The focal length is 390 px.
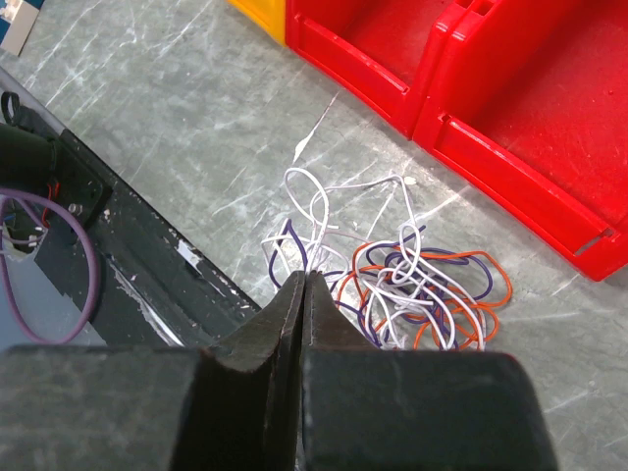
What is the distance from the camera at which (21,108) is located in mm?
449

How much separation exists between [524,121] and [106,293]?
0.357 meters

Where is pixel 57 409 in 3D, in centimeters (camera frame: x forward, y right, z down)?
(3.1, -2.1, 1.4)

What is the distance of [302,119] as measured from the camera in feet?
0.964

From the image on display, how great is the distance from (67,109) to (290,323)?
458mm

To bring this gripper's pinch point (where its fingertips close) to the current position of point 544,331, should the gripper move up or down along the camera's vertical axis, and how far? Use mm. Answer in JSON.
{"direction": "down", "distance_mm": 35}

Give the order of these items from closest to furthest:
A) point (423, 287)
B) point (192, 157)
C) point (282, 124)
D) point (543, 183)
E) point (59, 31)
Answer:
point (543, 183)
point (423, 287)
point (282, 124)
point (192, 157)
point (59, 31)

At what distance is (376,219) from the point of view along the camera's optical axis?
0.258 m

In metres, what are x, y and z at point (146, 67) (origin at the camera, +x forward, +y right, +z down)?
(0.378, -0.174, -0.165)

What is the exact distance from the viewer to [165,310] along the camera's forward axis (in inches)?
12.51

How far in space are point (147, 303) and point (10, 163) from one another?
0.191 meters

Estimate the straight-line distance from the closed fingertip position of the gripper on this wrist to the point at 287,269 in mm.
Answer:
133

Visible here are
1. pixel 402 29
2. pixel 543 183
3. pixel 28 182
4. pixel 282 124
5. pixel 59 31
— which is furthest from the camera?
pixel 59 31

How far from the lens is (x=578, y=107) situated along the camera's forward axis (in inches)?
8.55

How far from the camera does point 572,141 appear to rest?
0.216 meters

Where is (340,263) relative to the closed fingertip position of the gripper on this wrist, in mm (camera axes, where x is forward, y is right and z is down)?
(114, 18, 2)

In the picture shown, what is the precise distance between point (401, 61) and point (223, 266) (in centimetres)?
20.1

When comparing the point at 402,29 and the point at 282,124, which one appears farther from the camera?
the point at 282,124

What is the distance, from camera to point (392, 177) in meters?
0.258

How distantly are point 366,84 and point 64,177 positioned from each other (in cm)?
32.9

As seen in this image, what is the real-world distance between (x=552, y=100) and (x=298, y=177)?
0.169m

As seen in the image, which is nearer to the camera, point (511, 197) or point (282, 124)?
point (511, 197)

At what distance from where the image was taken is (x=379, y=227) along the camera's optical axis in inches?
10.09

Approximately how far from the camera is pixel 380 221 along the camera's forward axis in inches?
10.12

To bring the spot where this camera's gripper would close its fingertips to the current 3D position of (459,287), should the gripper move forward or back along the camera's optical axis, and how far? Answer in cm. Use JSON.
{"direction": "forward", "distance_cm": 7.7}

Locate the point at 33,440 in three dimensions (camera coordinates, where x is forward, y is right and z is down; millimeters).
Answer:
(29, -22, 16)

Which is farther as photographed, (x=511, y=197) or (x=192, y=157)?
(x=192, y=157)
